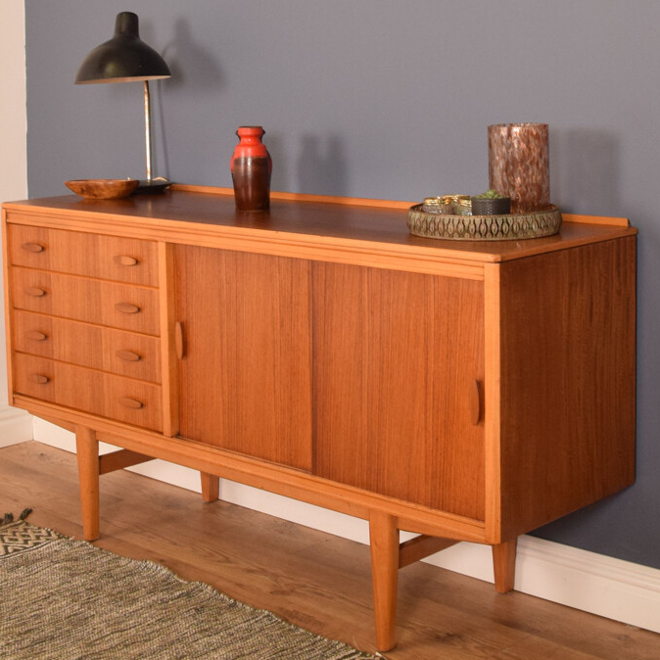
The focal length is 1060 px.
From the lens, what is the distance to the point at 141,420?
2507 millimetres

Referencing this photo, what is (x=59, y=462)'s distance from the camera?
3.35m

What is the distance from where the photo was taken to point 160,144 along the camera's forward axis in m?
3.04

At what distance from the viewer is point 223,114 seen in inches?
112

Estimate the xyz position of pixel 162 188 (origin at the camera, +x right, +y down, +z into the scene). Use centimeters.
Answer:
(-46, -39, 291)

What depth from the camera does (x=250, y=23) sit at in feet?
9.01

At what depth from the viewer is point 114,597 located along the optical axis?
7.74 feet

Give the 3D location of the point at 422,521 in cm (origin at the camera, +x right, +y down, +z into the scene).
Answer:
(18, 36, 201)

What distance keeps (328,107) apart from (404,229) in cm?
61

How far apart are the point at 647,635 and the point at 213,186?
5.22ft

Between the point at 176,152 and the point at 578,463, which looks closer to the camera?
the point at 578,463

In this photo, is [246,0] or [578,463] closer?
[578,463]

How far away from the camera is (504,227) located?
1.94 m

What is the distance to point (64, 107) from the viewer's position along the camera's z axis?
330 centimetres

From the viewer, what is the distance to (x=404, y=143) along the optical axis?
8.10ft

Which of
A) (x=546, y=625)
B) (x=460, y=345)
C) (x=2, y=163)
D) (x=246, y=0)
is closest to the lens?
(x=460, y=345)

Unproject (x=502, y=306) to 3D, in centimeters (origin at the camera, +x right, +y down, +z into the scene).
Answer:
(30, -4, 182)

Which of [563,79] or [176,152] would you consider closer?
[563,79]

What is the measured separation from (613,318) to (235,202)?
96cm

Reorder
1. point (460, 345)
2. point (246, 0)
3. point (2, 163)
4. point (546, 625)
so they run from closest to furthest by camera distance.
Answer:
point (460, 345) < point (546, 625) < point (246, 0) < point (2, 163)

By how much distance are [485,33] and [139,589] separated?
145cm

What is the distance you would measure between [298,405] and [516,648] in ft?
2.16

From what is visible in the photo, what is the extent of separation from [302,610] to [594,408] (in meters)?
0.78
